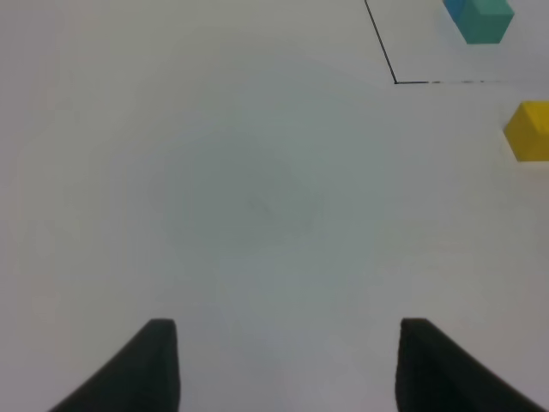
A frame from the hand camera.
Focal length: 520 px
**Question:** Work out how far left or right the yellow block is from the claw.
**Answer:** right by 8.7 inches

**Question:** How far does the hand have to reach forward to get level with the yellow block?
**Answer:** around 14.1 inches

